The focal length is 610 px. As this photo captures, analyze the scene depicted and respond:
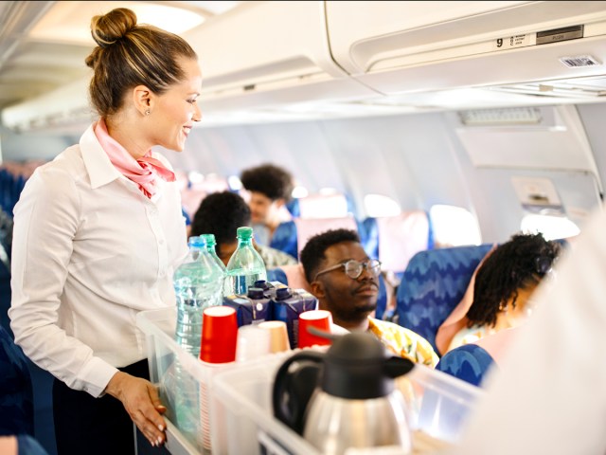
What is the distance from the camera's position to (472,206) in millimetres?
4711

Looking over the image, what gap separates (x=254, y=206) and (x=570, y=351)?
167 inches

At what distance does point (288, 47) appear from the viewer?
270 cm

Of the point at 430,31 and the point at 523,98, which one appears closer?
the point at 430,31

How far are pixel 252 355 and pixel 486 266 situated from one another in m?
1.91

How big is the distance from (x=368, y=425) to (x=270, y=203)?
13.3 feet

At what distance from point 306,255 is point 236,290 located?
3.50 feet

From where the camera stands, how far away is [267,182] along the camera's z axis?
4.84 meters

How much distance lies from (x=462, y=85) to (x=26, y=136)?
14.9 metres

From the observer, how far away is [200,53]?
11.9 ft

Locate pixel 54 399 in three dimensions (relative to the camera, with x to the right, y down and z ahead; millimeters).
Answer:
(-701, 485, 1729)

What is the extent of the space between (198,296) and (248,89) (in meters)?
2.44

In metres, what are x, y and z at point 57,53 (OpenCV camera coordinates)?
(-2.22, -1.57, 5.53)

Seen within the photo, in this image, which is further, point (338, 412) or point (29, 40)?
point (29, 40)

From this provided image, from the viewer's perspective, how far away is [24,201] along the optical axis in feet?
4.95

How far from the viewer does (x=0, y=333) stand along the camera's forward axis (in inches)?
64.3

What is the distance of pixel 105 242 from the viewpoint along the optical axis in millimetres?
1591

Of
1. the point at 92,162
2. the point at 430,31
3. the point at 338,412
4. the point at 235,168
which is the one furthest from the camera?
the point at 235,168

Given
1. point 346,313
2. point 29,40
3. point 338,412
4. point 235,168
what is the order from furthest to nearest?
point 235,168 > point 29,40 > point 346,313 > point 338,412

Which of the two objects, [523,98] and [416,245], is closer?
[523,98]

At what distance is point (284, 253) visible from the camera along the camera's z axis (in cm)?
378

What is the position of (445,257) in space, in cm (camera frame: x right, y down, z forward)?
(68, 14, 291)

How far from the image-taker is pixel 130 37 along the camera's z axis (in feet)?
5.12
